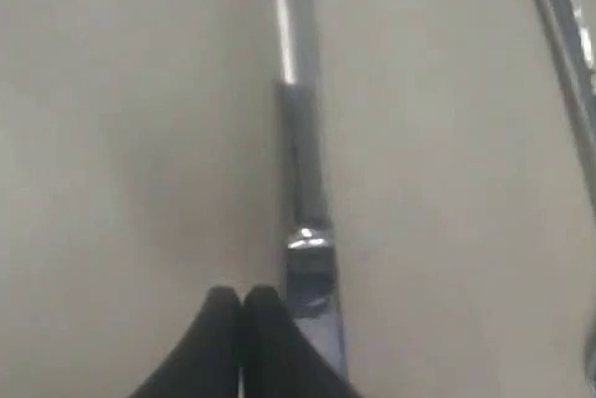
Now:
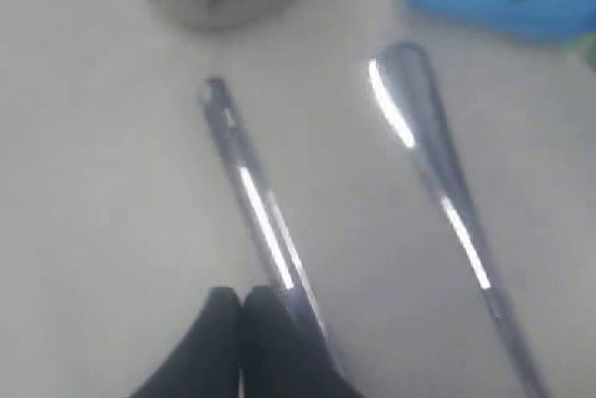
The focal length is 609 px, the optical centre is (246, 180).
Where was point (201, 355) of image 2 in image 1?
on the gripper
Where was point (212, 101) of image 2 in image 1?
out of view
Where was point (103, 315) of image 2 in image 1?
[83, 84]
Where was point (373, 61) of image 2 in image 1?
out of view
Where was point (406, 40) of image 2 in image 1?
out of view
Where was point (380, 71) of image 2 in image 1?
out of view
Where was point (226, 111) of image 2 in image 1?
out of view
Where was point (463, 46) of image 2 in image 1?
out of view
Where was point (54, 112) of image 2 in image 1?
out of view
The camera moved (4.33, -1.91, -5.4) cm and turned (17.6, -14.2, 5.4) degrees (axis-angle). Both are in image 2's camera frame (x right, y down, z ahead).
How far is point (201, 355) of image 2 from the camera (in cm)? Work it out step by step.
Match in image 1: it moves with the camera, so can't triangulate
Estimated depth: about 8.8 cm
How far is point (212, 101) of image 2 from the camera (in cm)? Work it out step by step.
Match in image 1: out of view, so can't triangulate
Estimated depth: about 20.1 cm
